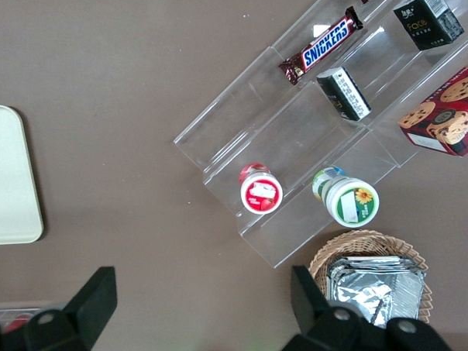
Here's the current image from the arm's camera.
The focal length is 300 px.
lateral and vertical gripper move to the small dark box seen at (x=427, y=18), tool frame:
27.0 cm right and 21.2 cm up
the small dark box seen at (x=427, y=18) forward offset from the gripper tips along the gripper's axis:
25.6 cm
